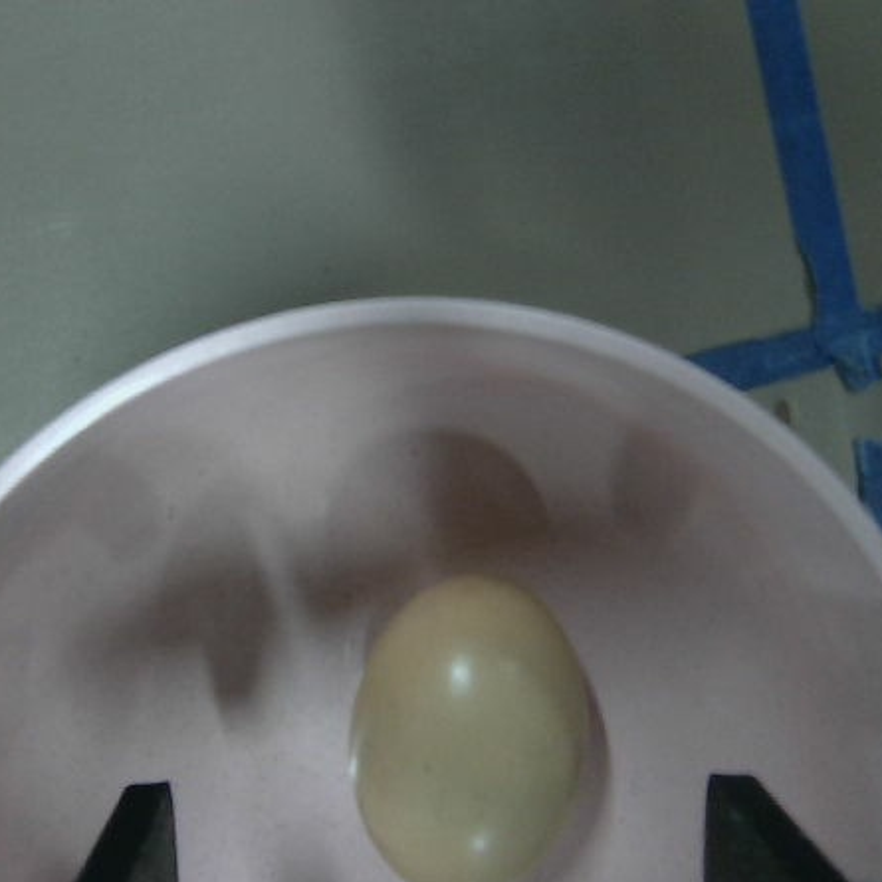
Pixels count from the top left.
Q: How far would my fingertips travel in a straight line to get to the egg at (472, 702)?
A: 22 millimetres
